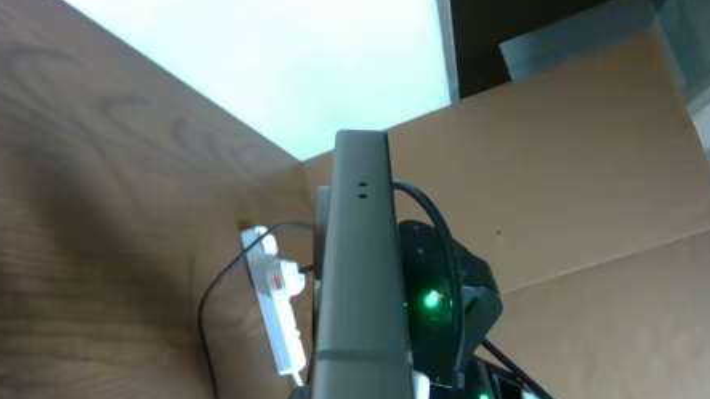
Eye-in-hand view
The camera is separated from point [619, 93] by 100 cm.
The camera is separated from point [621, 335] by 92 cm.
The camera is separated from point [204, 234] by 63 cm.
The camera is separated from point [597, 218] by 97 cm.
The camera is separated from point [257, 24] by 66 cm.
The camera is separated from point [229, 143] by 82 cm.
